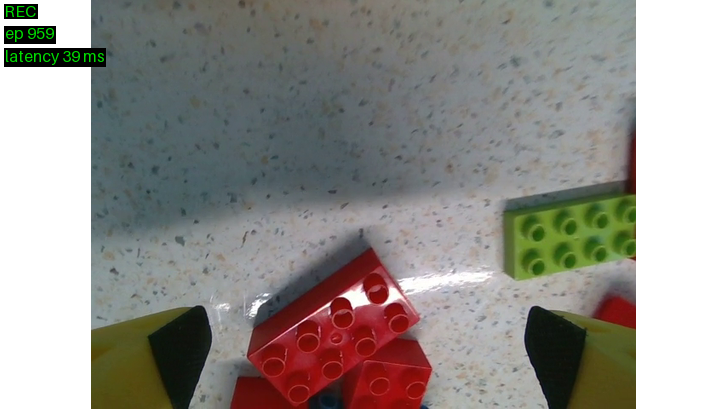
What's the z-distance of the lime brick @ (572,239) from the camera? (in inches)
6.0
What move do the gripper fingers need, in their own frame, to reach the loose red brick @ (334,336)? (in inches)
left: 0.5 / down: 1.3 / forward: 1.0
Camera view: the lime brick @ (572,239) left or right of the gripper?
right
